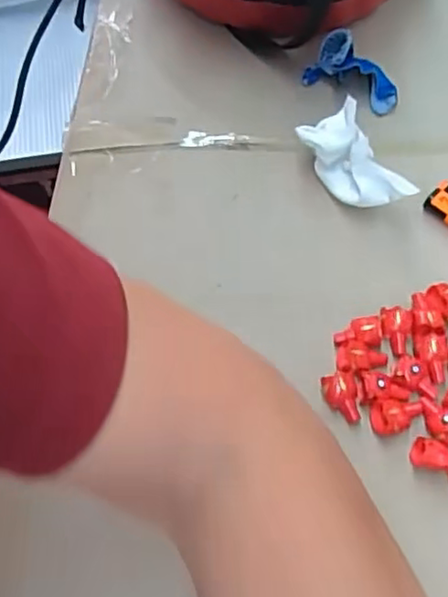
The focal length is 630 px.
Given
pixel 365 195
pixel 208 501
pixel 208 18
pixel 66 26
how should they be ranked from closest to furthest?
pixel 208 501 < pixel 365 195 < pixel 208 18 < pixel 66 26

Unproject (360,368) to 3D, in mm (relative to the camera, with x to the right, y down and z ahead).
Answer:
(71, 36, 333)

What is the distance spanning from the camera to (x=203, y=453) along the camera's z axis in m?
0.19

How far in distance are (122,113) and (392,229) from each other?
208mm

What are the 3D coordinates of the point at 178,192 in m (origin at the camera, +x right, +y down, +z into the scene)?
(-0.029, -0.069, 0.405)

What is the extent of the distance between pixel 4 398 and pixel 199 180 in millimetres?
275

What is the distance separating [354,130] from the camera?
391 millimetres

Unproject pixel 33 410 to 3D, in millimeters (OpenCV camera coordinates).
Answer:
(-49, 29, 163)

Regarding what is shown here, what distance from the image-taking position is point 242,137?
0.43 metres

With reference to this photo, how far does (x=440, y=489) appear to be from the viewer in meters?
0.32

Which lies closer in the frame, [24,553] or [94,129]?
[24,553]

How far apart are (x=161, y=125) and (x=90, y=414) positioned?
1.013 ft

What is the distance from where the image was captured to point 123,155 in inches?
16.90

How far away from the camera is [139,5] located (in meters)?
0.52

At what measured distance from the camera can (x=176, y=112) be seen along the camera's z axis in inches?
17.40

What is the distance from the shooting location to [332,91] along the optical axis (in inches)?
17.94

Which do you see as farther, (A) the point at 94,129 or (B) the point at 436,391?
(A) the point at 94,129

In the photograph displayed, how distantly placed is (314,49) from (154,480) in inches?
14.85

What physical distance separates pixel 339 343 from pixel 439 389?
0.06m

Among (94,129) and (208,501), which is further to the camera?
(94,129)

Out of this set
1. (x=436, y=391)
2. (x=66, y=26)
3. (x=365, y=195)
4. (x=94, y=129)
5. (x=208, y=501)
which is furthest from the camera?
(x=66, y=26)

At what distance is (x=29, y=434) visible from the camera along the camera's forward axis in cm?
16.7

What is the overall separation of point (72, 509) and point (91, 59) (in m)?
0.36
